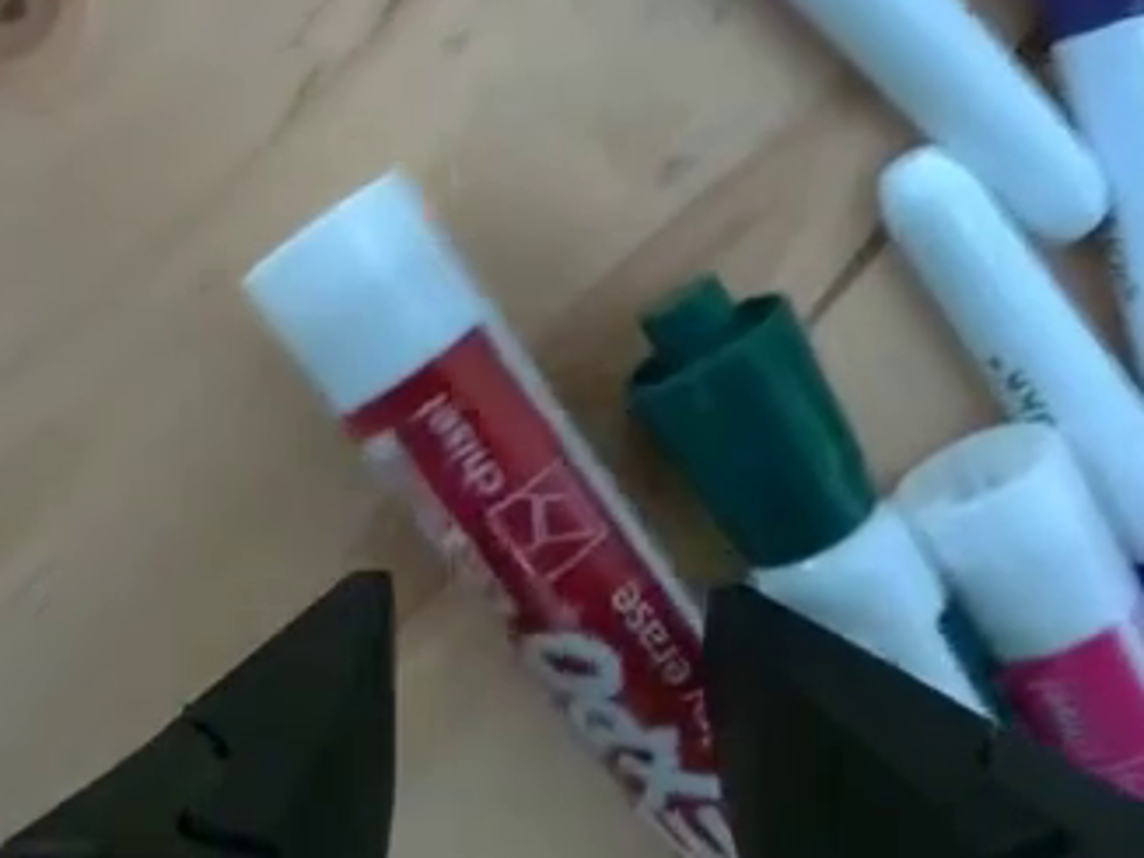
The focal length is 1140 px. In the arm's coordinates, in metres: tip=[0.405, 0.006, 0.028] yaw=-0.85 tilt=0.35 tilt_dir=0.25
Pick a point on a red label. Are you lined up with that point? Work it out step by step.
Red label: pixel (488, 460)
Going straight down, the gripper lands at: (567, 632)
Offset right in the picture ≈ -0.009 m
Offset up in the picture ≈ 0.017 m
Picture right, in the arm's axes = (cos(yaw), sin(yaw)) = (cos(-0.85), sin(-0.85)) = (0.660, -0.751)
Picture up, in the arm's axes = (-sin(yaw), cos(yaw)) = (0.751, 0.660)
Move = offset right × picture right + offset up × picture up = -0.009 × (0.660, -0.751) + 0.017 × (0.751, 0.660) = (0.007, 0.018) m
Goal = tip + move = (0.405, 0.006) + (0.007, 0.018) = (0.412, 0.024) m
Distance to move = √(0.007² + 0.018²) = 0.019 m
Lined up (within 0.02 m)? 0.019 < 0.02, so yes
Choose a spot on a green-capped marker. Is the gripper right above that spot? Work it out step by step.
Green-capped marker: pixel (753, 425)
Going straight down, the gripper lands at: (567, 632)
Offset right in the picture ≈ 0.015 m
Offset up in the picture ≈ 0.020 m
Picture right, in the arm's axes = (cos(yaw), sin(yaw)) = (cos(-0.85), sin(-0.85)) = (0.660, -0.751)
Picture up, in the arm's axes = (-sin(yaw), cos(yaw)) = (0.751, 0.660)
Move = offset right × picture right + offset up × picture up = 0.015 × (0.660, -0.751) + 0.020 × (0.751, 0.660) = (0.025, 0.002) m
Goal = tip + move = (0.405, 0.006) + (0.025, 0.002) = (0.430, 0.008) m
Distance to move = √(0.025² + 0.002²) = 0.025 m
Lined up (within 0.02 m)? 0.025 ≥ 0.02, so no
